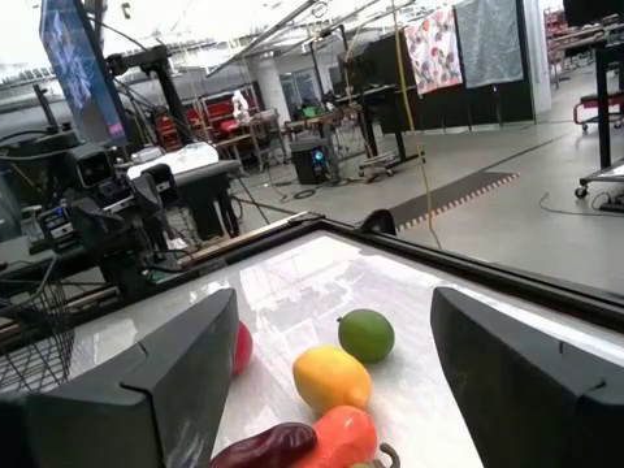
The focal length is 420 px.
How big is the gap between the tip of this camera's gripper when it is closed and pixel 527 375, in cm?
4.9

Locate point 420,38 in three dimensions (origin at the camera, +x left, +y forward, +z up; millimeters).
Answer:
(-1502, 5931, 2717)

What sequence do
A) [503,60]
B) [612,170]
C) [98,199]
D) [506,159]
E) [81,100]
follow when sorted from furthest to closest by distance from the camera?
[503,60] > [506,159] > [612,170] > [81,100] > [98,199]

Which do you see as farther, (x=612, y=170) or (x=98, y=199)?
(x=612, y=170)

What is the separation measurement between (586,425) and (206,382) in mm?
62

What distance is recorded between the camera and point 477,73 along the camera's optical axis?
562.0 centimetres

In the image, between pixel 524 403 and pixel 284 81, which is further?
pixel 284 81

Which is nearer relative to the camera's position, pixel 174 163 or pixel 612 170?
pixel 174 163

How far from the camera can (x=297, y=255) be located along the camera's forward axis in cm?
74.4

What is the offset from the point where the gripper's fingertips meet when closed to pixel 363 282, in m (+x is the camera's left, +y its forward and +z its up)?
(-0.062, 0.462, -0.046)

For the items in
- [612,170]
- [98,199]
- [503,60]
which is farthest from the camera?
[503,60]

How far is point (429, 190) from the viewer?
4.080m

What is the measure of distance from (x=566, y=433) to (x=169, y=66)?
5.041 feet

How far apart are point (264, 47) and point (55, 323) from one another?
5.289 metres

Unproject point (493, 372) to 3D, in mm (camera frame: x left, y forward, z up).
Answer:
(-34, 80, -26)

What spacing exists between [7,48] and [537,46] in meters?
6.195

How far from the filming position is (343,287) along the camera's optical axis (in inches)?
22.37

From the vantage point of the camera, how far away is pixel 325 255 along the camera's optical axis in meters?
0.707

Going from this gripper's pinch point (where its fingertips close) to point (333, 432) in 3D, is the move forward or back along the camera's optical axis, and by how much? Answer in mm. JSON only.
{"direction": "forward", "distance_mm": 168}

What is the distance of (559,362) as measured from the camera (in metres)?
0.068

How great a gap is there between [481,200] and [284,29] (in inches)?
134.37

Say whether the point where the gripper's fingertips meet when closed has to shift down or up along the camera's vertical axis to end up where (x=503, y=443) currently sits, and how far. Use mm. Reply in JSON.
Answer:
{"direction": "down", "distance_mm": 19}

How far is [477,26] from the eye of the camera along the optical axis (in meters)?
5.396

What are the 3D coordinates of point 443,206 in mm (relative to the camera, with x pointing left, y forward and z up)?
(-1092, 3550, 231)

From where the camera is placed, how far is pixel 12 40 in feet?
14.958

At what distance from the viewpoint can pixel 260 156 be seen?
5.468 metres

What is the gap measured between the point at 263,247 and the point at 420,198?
3.318 meters
